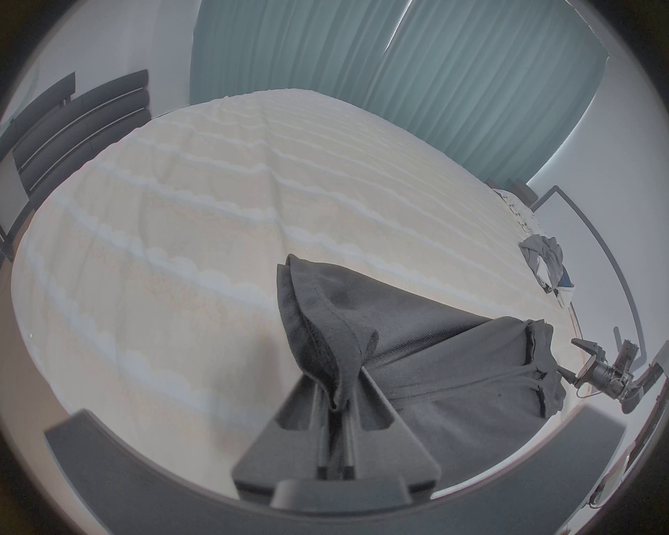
The camera sees the spot at x=231, y=199 at a depth of 0.165 m.
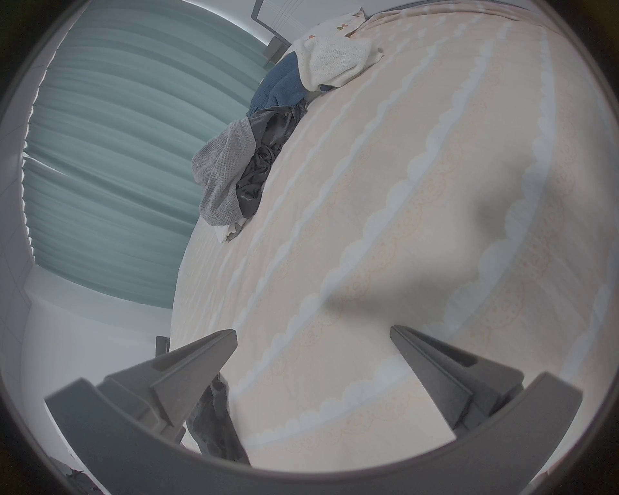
The camera sees the spot at x=415, y=153 at a depth of 0.107 m.
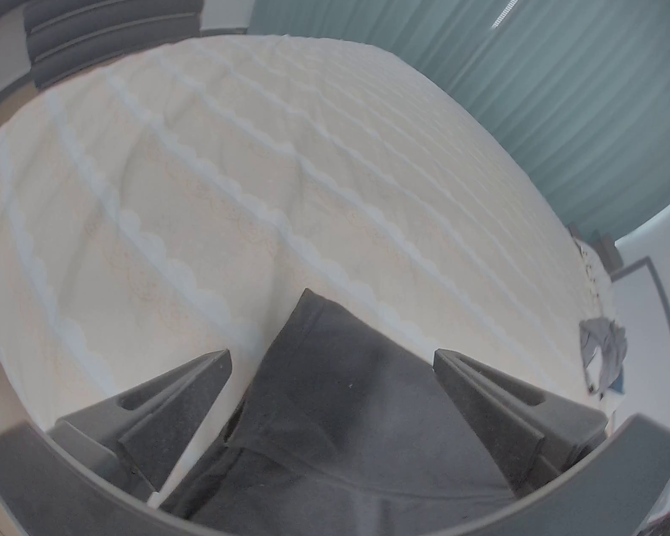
The camera sees the spot at x=239, y=170 at a depth of 0.166 m.
